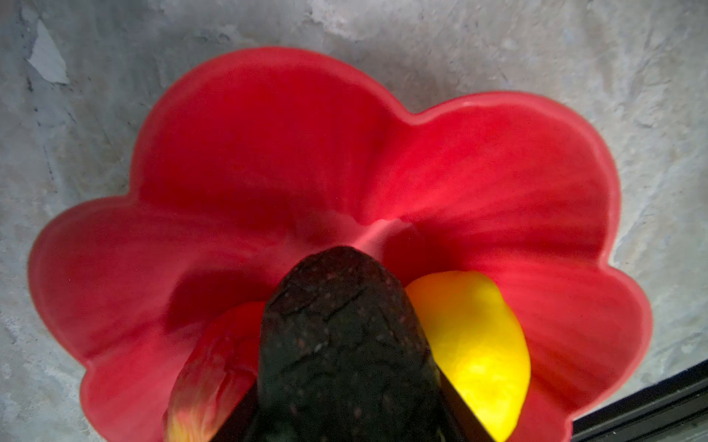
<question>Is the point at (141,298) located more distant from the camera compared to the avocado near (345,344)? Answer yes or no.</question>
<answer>yes</answer>
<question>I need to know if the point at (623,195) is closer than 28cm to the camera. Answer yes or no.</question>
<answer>yes</answer>
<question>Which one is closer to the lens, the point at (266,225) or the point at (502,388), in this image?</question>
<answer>the point at (502,388)</answer>
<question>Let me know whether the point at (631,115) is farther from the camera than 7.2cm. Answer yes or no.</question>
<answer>yes</answer>
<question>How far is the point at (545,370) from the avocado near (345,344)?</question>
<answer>13.0cm</answer>
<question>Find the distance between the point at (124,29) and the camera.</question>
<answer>10.2cm</answer>
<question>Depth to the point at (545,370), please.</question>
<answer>13.0cm</answer>
